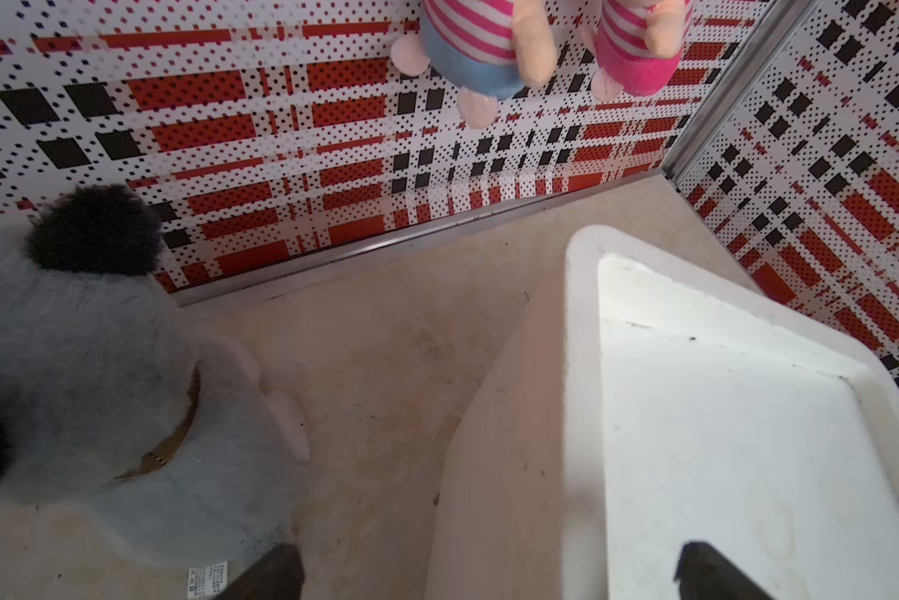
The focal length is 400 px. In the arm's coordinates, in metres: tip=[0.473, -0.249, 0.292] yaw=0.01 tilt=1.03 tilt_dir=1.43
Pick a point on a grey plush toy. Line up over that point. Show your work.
Grey plush toy: pixel (68, 388)
Where the gripper would land: (407, 586)
Offset right in the image ≈ -0.154 m
Offset up in the image ≈ 0.062 m
Image right, in the arm's axes = (cos(yaw), sin(yaw)) = (cos(0.01), sin(0.01)) = (1.000, 0.010)
Image up, in the arm's axes = (-sin(yaw), cos(yaw)) = (-0.010, 1.000)
Move = offset right × image right + offset up × image up = -0.154 × (1.000, 0.010) + 0.062 × (-0.010, 1.000) = (-0.155, 0.060) m
New position = tip + move = (0.473, -0.249) + (-0.155, 0.060) = (0.318, -0.189) m
Distance to move = √((-0.155)² + 0.060²) = 0.166 m
Already lined up (within 0.02 m)? 0.166 ≥ 0.02, so no
